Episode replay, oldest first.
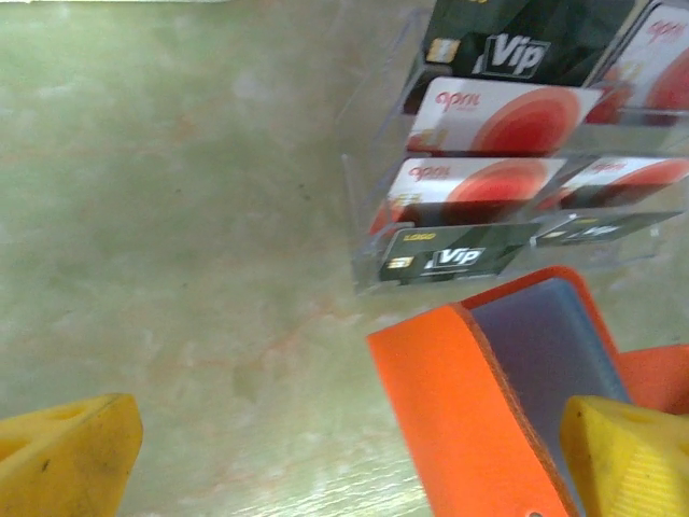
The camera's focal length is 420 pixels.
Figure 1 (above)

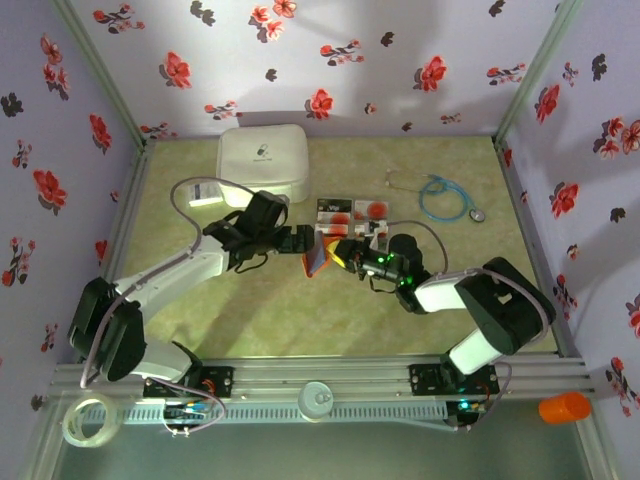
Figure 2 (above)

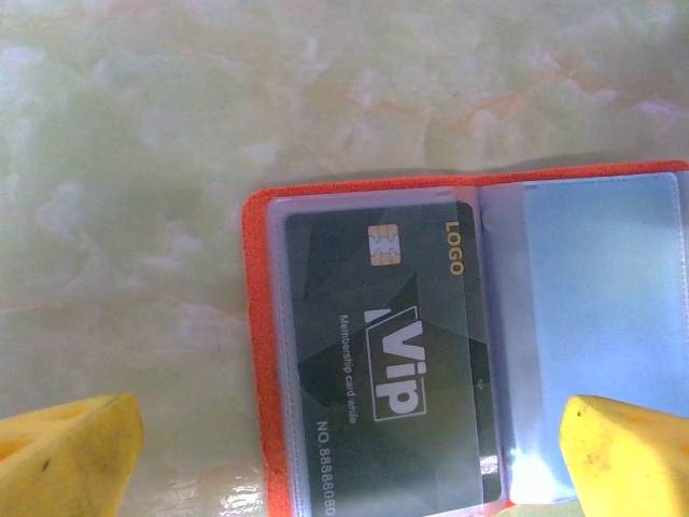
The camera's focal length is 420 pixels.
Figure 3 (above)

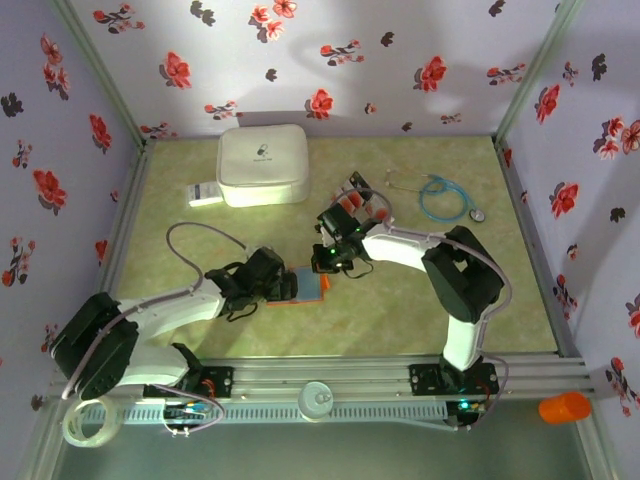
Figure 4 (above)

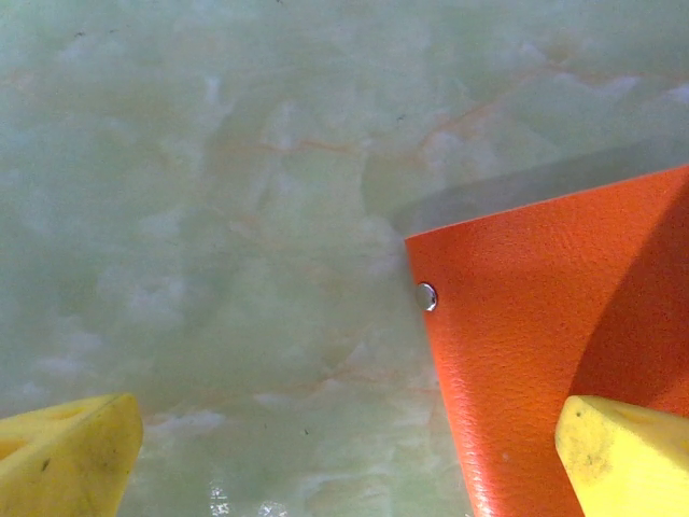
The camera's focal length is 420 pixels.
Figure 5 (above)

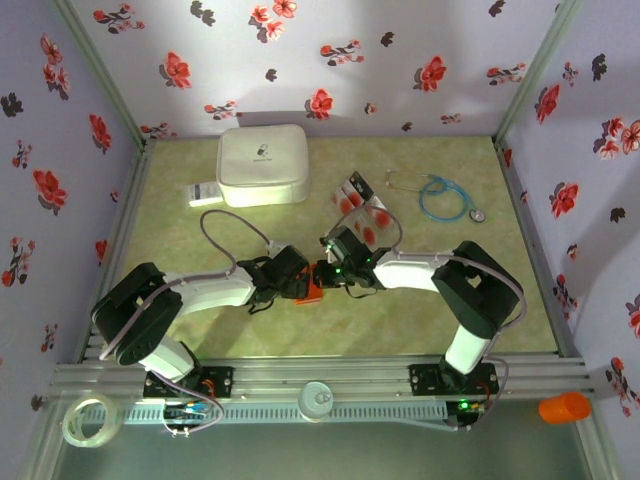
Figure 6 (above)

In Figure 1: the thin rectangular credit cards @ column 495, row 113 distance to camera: 0.179 m
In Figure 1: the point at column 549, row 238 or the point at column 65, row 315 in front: the point at column 65, row 315
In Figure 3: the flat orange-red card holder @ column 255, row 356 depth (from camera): 0.118 m
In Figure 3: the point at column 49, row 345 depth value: 0.111 m
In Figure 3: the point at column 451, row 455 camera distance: 0.118 m
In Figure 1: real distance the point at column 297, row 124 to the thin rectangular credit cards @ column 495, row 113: 0.109 m
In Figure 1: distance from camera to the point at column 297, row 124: 0.238 m
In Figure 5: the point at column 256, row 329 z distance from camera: 0.103 m
